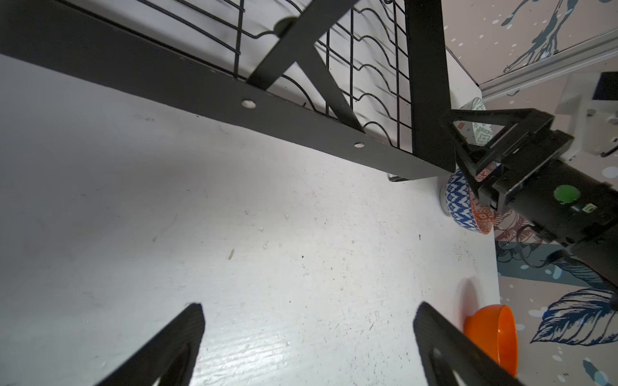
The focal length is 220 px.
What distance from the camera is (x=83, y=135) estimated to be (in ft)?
0.411

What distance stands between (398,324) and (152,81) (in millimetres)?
344

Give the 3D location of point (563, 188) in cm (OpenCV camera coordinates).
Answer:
(22.5, 0.0, 19.1)

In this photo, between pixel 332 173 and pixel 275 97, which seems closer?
pixel 275 97

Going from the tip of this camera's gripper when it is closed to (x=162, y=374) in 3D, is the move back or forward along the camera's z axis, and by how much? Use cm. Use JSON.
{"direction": "back", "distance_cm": 2.4}

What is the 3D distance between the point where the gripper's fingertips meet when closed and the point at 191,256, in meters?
0.100

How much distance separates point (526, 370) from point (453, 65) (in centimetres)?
71.8

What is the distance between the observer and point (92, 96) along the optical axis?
12.9 cm

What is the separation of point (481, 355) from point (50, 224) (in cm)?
19.6

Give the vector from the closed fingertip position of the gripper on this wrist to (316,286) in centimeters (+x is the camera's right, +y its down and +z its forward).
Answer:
(1.0, 4.0, 11.9)

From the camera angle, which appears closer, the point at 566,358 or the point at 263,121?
the point at 263,121

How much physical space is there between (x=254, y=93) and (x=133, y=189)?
9.6cm

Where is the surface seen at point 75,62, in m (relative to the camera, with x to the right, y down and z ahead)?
(-0.118, -0.060, 0.110)

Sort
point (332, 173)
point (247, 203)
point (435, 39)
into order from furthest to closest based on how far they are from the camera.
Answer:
1. point (435, 39)
2. point (332, 173)
3. point (247, 203)

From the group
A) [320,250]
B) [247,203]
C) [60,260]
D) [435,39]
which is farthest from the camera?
[435,39]

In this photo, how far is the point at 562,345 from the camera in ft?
1.623

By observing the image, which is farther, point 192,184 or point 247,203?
point 247,203

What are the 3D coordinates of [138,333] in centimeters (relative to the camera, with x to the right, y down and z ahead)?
(-10.3, 8.2, 13.1)

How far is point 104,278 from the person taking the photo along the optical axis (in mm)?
125

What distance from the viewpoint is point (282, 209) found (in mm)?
199

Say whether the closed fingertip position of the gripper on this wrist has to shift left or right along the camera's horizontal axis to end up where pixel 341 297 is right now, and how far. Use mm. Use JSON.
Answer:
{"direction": "right", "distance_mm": 37}

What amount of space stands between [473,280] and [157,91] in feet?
1.924

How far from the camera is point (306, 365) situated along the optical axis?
0.197 meters

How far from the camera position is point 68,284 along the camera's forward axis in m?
0.116

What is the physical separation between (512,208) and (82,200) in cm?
35.4

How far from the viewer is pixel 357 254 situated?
25.2 cm

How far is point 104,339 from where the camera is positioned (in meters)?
0.122
